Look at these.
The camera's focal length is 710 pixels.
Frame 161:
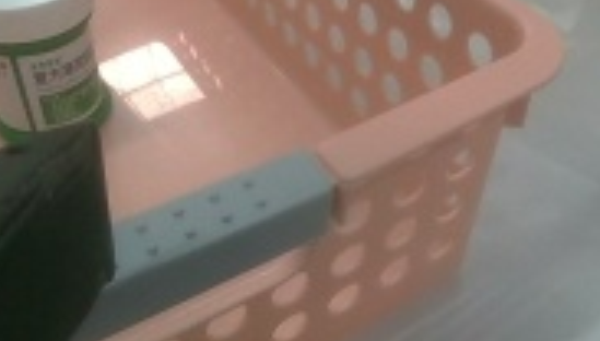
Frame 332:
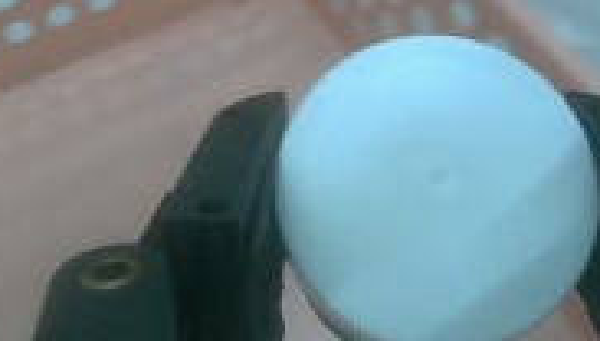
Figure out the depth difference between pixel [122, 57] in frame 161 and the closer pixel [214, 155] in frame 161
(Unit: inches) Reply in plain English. By about 1.5 inches.
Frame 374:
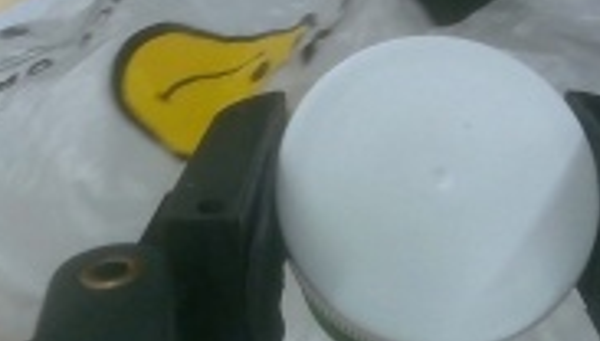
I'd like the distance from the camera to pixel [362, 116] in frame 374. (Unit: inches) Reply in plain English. Looks like 3.1 inches.
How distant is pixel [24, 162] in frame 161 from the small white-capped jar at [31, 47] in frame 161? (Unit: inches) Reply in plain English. That's roughly 6.1 inches.
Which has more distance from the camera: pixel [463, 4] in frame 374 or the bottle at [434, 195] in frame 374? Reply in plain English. Pixel [463, 4] in frame 374 is further.
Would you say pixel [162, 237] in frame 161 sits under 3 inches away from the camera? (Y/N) N
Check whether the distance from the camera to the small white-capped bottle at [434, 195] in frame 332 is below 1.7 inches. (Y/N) N
